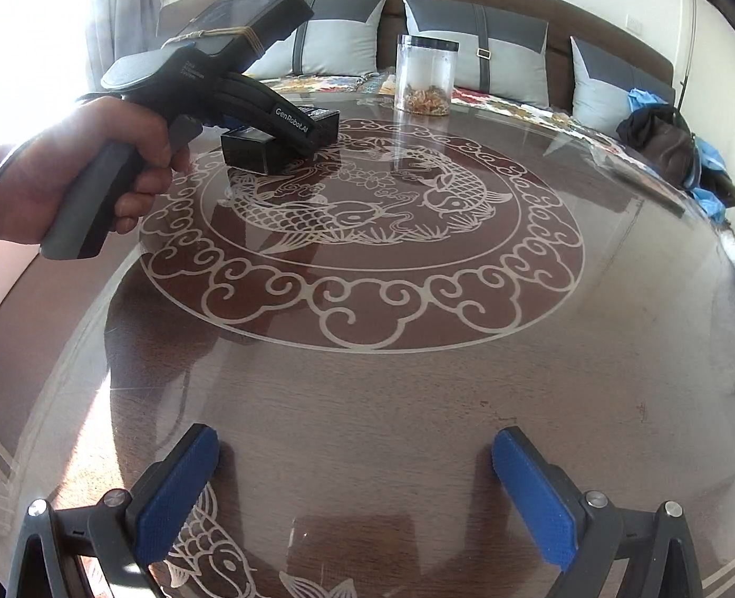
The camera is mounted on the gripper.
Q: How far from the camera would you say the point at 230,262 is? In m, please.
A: 0.173 m
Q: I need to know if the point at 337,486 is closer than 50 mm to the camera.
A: No
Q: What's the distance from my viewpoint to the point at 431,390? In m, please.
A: 0.125 m
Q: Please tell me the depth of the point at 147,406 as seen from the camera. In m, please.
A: 0.111 m
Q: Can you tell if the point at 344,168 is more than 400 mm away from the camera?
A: No
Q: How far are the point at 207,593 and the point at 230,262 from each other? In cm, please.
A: 16.3 cm
